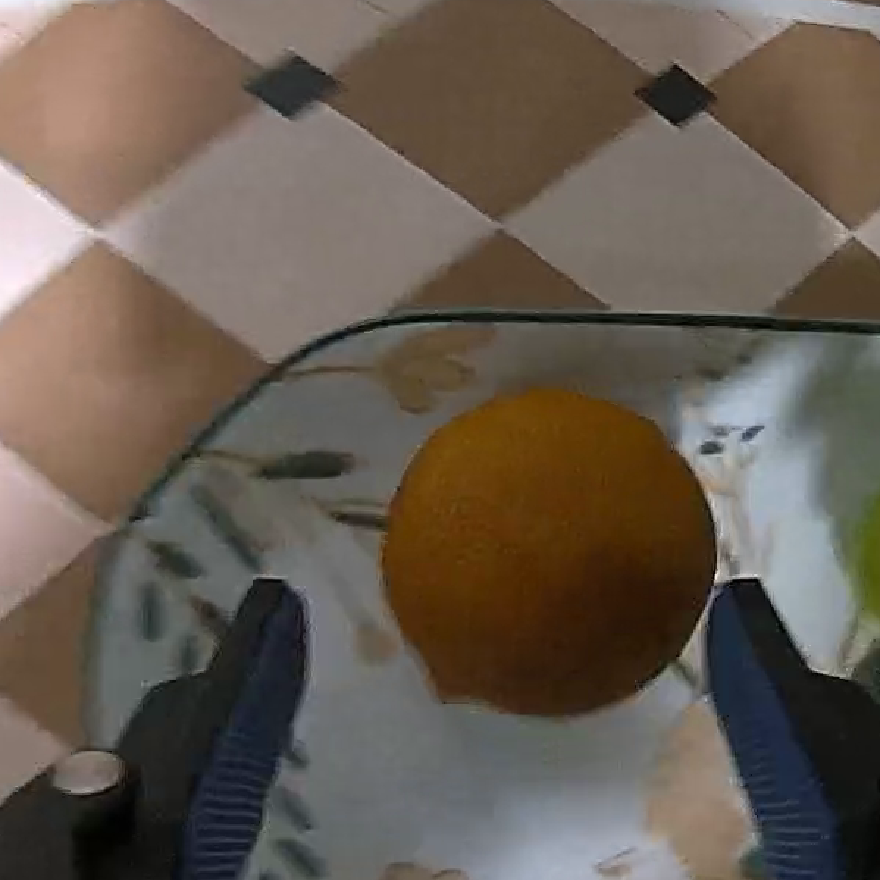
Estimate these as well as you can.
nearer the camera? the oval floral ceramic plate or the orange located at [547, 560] the orange
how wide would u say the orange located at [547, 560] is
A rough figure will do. 2 in
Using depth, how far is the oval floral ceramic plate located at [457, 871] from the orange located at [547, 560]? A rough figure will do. 4 in
